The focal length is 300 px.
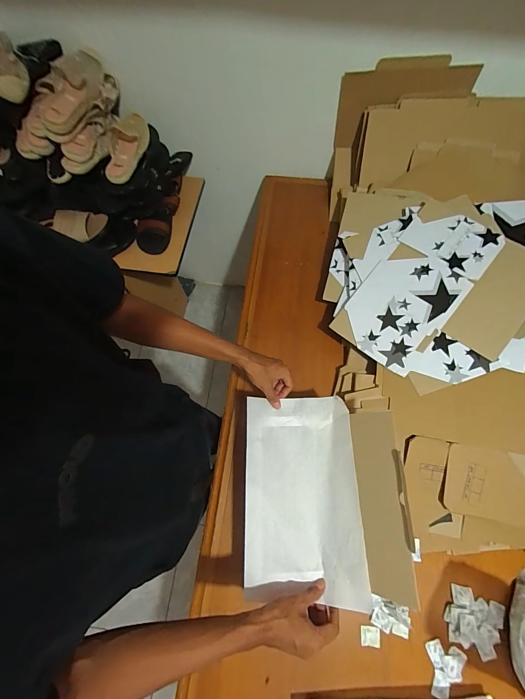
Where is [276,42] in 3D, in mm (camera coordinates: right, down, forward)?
(31, -665, 650)

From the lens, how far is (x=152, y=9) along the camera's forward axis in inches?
26.43

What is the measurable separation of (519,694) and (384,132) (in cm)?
122.1

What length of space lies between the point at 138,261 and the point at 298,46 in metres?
0.64

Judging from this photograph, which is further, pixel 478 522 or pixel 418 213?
pixel 418 213

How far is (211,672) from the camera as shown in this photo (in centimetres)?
56.0

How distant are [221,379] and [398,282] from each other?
111.3cm

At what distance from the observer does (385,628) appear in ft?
1.87

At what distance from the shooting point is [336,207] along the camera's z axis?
0.90 m

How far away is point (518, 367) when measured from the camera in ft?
2.07

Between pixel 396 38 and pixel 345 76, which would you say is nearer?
pixel 396 38

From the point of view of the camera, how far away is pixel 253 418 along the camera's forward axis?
596 mm

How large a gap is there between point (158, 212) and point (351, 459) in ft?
2.86

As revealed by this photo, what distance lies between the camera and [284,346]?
2.631 ft

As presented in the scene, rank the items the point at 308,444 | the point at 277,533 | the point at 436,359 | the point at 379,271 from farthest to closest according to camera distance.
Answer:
the point at 379,271 → the point at 436,359 → the point at 308,444 → the point at 277,533

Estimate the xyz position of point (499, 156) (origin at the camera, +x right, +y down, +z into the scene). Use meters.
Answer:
(0.621, -0.507, 0.787)

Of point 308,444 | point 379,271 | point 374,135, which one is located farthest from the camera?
point 374,135

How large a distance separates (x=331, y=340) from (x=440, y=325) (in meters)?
0.25

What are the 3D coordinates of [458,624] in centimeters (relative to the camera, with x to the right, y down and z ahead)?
(36.4, 51.2, 55.7)

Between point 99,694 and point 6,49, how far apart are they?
1.13 m

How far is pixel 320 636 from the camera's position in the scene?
0.44 metres

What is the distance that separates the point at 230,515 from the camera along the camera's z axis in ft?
2.11

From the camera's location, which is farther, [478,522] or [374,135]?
[374,135]
